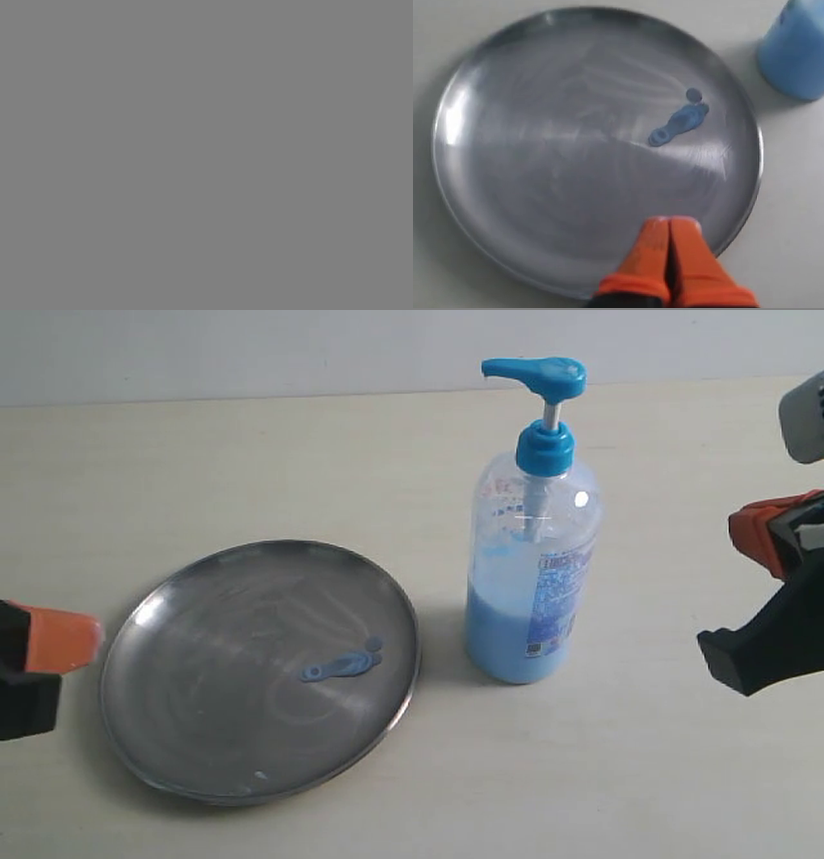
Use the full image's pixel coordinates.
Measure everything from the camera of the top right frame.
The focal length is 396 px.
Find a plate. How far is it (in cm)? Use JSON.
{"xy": [574, 138], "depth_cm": 32.9}
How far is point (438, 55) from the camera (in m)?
0.34
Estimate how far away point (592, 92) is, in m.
0.35
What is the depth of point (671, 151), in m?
0.34
